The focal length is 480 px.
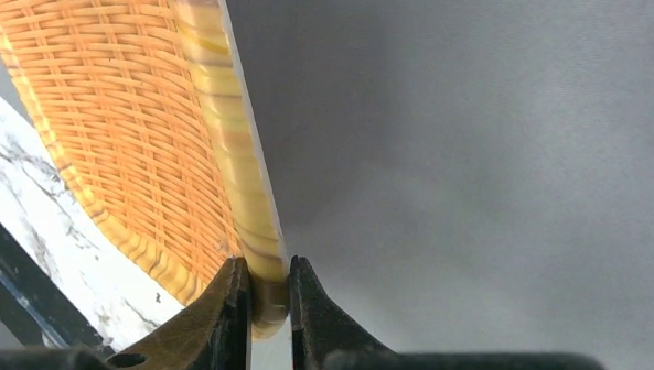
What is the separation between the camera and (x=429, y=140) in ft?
0.57

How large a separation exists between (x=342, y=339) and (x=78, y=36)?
0.539 feet

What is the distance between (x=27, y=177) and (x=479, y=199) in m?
0.29

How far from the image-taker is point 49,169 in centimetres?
29.0

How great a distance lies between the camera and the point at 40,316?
37.9 centimetres

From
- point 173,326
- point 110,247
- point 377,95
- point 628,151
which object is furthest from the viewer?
point 110,247

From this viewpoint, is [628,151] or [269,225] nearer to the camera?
[269,225]

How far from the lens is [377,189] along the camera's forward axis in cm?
19.1

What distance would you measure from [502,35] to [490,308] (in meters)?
0.10

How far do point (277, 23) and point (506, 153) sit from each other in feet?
0.31

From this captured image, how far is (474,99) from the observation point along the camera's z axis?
0.16 metres

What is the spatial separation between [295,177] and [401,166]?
4.7 cm

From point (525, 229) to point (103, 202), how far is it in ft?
0.60

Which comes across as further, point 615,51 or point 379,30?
point 379,30

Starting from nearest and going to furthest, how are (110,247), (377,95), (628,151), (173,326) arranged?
(173,326)
(628,151)
(377,95)
(110,247)

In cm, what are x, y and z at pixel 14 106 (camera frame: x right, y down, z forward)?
(-19.2, -4.9, 28.0)

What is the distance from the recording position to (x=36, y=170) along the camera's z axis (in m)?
0.30

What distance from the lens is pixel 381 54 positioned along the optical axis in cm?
17.1

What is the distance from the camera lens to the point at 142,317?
31.1 centimetres

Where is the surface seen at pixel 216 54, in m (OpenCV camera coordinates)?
(-0.024, -0.029, 0.105)

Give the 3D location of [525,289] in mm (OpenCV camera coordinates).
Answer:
(73, 39, 182)

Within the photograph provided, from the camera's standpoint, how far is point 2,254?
368 mm
